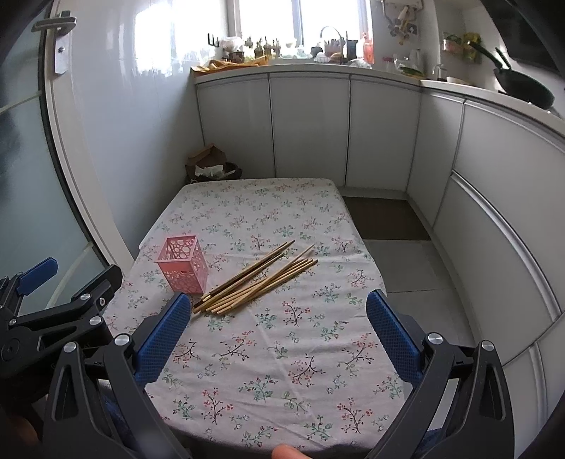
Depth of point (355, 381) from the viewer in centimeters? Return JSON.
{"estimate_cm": 25.9}
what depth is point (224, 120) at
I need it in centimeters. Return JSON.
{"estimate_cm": 103.5}
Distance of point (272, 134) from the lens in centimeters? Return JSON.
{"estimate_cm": 106.5}
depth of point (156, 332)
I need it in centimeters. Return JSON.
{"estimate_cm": 7.6}
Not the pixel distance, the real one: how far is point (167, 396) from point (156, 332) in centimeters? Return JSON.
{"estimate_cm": 29.8}
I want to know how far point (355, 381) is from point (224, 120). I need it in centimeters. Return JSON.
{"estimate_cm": 121.2}
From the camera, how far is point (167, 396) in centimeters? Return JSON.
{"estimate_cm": 23.9}
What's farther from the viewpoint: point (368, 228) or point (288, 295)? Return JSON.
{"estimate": "point (368, 228)"}
